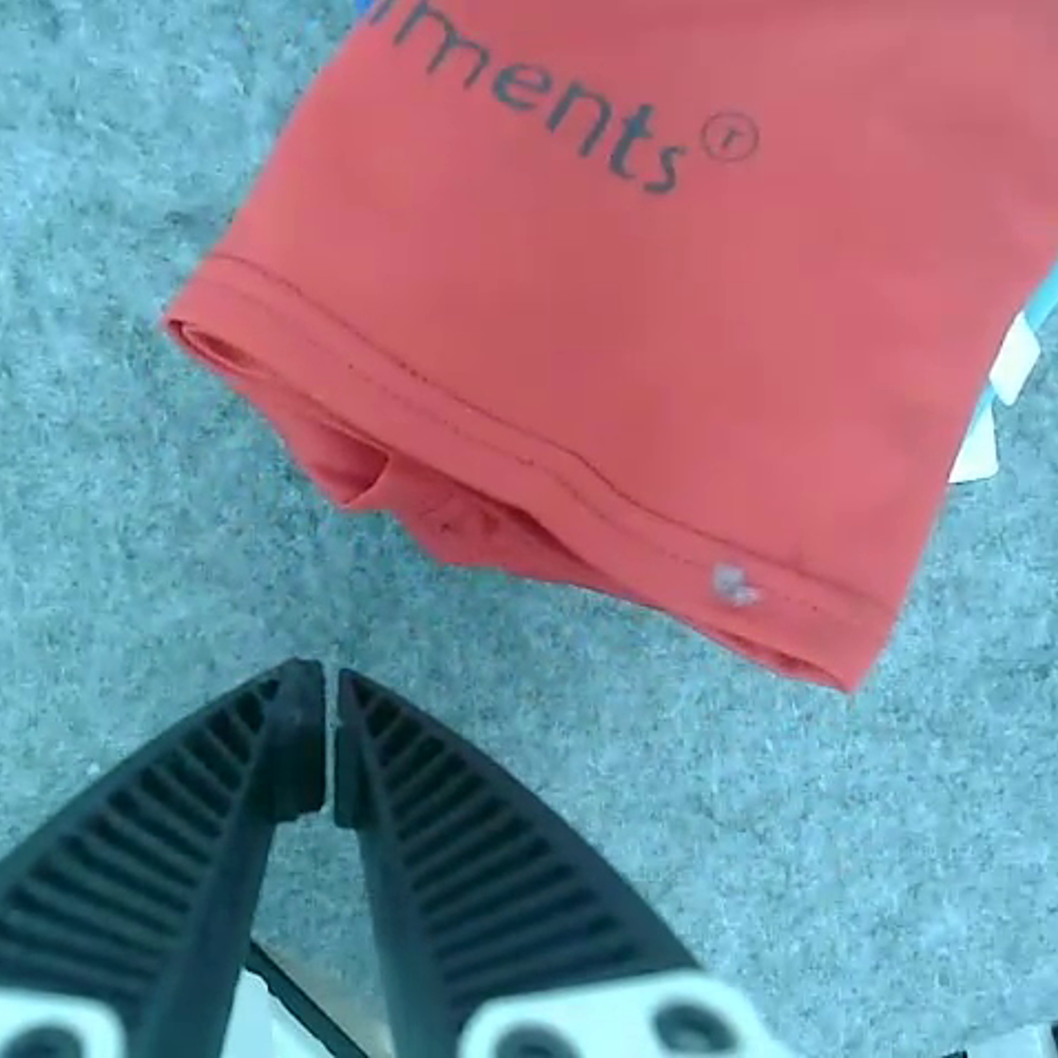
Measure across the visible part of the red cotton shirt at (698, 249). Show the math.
Actual size ≈ 14.3 cm
Edge pixels: (318, 75), (984, 380)
Size in the image = √((984 − 318)² + (380 − 75)²) = 733 px
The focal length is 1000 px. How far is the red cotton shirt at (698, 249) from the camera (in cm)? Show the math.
Distance from the camera = focal length × actual size ÷ size in the image = 1000 × 14.3 ÷ 733 = 19.5 cm
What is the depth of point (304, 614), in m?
0.258
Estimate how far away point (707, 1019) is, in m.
0.075
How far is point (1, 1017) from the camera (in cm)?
7.2
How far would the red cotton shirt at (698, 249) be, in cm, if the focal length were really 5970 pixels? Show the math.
Distance from the camera = focal length × actual size ÷ size in the image = 5970 × 14.3 ÷ 733 = 116.5 cm
